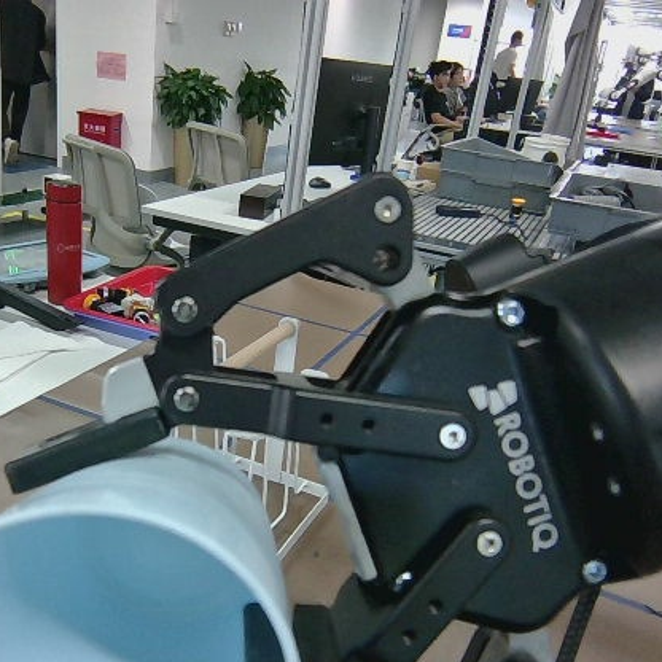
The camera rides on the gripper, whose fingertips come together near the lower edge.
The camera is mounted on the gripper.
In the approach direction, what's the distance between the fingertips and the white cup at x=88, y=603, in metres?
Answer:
Looks like 0.03m.
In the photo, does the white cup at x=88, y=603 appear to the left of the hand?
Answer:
yep
